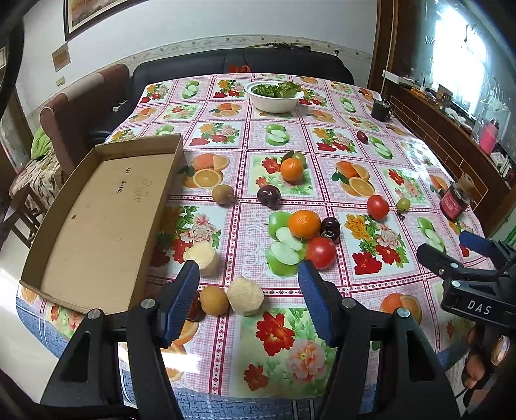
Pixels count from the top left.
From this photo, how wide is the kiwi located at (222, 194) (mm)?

27 millimeters

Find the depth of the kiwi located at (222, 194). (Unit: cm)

24.4 centimeters

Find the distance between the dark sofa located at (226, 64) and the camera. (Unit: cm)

119.0 centimeters

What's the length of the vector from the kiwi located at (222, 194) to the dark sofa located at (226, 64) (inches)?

56.9 inches

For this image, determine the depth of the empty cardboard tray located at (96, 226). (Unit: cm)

22.0 centimeters

